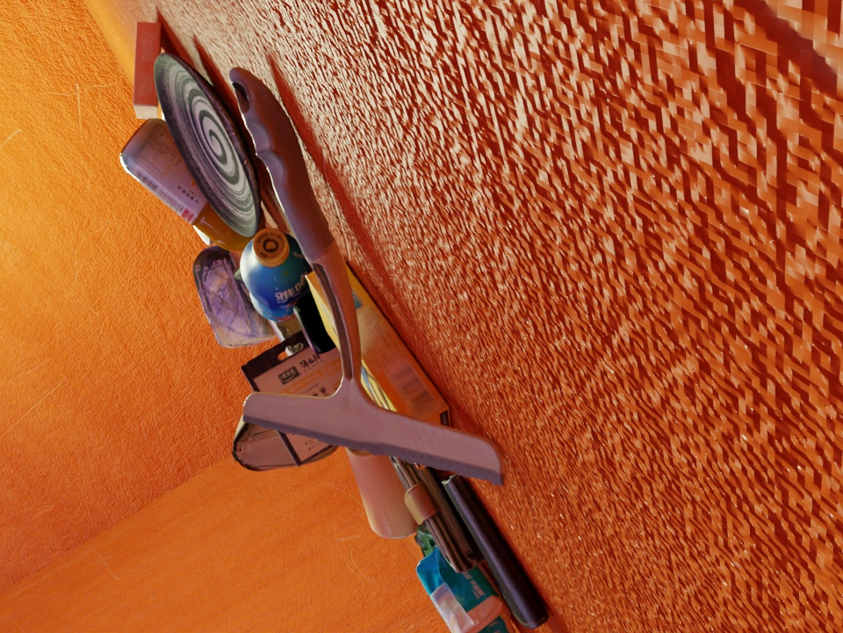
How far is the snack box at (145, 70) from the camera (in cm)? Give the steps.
Edges: (148, 22), (145, 119)
Physical size across the line of sight ≈ 10.7 cm
Size in the image = √((148 − 145)² + (119 − 22)²) = 97 px
Focal length ≈ 810 px
Distance = focal length × physical size ÷ size in the image = 810 × 10.7 ÷ 97 = 89.4 cm
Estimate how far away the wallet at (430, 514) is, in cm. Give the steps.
Edges: (404, 461), (466, 572)
Physical size across the line of sight ≈ 11.4 cm
Size in the image = √((466 − 404)² + (572 − 461)²) = 127 px
Distance = focal length × physical size ÷ size in the image = 810 × 11.4 ÷ 127 = 72.7 cm
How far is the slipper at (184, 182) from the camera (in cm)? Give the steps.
Edges: (163, 134), (226, 239)
Physical size across the line of sight ≈ 14.6 cm
Size in the image = √((226 − 163)² + (239 − 134)²) = 122 px
Distance = focal length × physical size ÷ size in the image = 810 × 14.6 ÷ 122 = 96.9 cm
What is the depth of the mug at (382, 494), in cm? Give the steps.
Edges: (369, 454), (398, 539)
Physical size across the line of sight ≈ 10.2 cm
Size in the image = √((398 − 369)² + (539 − 454)²) = 90 px
Distance = focal length × physical size ÷ size in the image = 810 × 10.2 ÷ 90 = 91.8 cm
